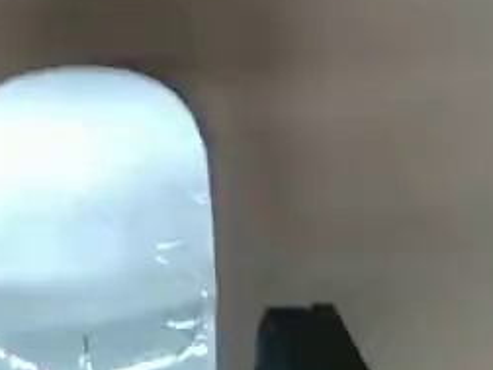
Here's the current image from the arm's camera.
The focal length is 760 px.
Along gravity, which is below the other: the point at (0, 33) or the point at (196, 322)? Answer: The point at (0, 33).
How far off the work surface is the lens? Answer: 16.4 cm.
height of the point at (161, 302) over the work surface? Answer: 2.6 cm.
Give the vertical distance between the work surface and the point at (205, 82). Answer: 0.0 cm.
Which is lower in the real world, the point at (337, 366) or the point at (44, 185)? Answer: The point at (44, 185).
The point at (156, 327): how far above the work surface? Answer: 2.6 cm.
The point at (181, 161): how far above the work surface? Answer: 2.3 cm.
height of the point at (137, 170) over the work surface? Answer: 2.4 cm.
